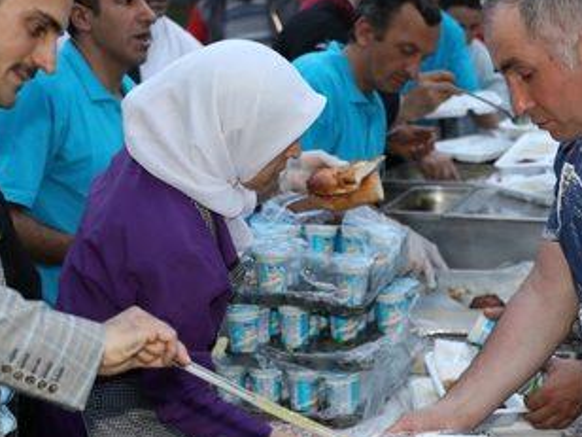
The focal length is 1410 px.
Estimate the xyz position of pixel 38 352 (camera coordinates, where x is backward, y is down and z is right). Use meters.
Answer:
(-2.07, 0.20, -0.37)

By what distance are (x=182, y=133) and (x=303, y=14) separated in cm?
338

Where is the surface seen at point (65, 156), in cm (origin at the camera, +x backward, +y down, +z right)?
(-394, -17, -63)

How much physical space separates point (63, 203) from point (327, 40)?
222cm

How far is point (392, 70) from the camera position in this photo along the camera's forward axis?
4.81 metres

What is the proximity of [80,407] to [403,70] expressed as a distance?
2898 mm

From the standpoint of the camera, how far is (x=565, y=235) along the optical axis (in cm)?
253

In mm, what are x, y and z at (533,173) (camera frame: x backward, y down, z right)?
(-5524, -178, 952)

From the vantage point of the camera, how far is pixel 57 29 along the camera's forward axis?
234 cm

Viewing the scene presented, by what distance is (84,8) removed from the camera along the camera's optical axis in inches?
167

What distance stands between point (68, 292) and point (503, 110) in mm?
4059

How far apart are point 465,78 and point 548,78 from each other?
15.8 feet

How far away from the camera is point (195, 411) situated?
2708 mm

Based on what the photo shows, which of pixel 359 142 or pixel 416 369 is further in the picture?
pixel 359 142

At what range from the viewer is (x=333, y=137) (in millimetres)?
4755

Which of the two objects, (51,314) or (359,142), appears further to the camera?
(359,142)

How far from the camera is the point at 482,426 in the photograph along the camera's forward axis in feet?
10.0

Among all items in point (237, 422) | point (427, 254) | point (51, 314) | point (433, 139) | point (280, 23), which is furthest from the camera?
point (280, 23)

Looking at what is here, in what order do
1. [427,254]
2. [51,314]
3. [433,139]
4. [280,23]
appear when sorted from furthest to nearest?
1. [280,23]
2. [433,139]
3. [427,254]
4. [51,314]

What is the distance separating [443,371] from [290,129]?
2.81ft

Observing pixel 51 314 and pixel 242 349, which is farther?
pixel 242 349

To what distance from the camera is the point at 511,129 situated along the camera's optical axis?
22.2ft

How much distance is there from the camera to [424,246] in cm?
434
